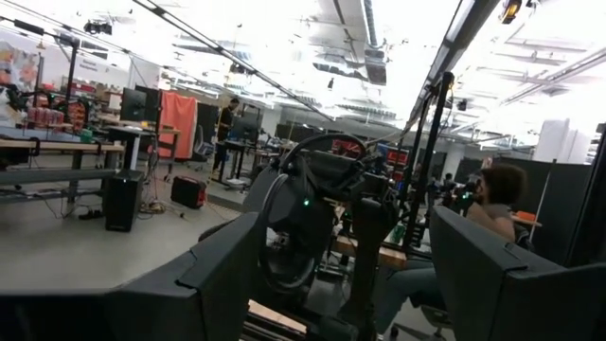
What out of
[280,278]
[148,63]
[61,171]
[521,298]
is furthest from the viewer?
[148,63]

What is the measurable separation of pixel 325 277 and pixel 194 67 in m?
4.626

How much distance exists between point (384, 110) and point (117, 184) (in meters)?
4.311

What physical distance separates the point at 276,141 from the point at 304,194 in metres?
5.747

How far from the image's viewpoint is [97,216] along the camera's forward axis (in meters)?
3.493

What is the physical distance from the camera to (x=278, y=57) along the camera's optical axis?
5587 mm

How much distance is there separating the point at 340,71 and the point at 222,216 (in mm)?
3178

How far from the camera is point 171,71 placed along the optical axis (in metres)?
5.582

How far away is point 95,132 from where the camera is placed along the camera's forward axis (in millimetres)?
3660

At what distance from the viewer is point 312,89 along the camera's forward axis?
224.83 inches

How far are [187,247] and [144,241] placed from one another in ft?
1.429

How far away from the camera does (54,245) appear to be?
267.7 cm

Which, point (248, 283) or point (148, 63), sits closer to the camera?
point (248, 283)

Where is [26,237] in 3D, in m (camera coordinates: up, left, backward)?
(-0.572, 2.477, -2.695)

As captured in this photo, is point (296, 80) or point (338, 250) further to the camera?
point (296, 80)

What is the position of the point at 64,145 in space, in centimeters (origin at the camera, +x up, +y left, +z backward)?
(27.3, 238.4, -301.3)

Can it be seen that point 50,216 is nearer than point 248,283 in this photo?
No

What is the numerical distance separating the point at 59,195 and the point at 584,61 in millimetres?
6006

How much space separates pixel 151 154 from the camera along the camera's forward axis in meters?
4.805

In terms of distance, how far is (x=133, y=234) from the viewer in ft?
10.679

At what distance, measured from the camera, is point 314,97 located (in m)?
5.724

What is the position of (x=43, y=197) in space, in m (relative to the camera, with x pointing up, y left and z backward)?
(-0.253, 2.694, -3.120)

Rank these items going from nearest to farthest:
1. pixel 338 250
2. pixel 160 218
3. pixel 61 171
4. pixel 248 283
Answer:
pixel 248 283 → pixel 338 250 → pixel 61 171 → pixel 160 218
